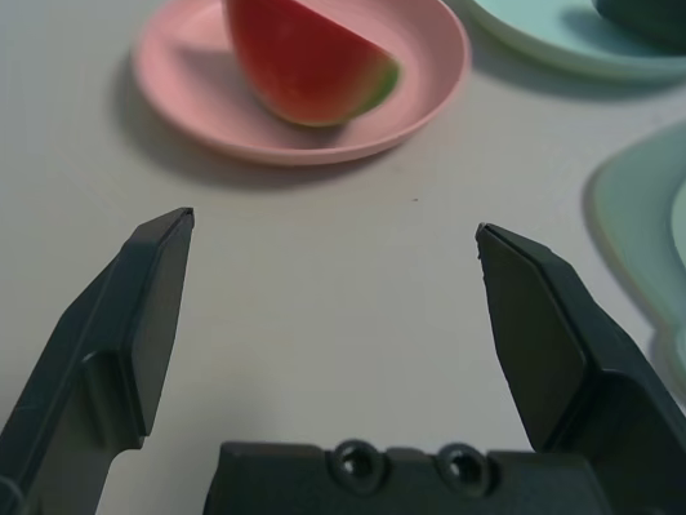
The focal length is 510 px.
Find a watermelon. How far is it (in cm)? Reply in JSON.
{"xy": [317, 75], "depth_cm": 24.5}
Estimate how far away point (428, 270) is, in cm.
22.4
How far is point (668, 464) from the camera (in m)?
0.069
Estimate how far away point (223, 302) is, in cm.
22.1
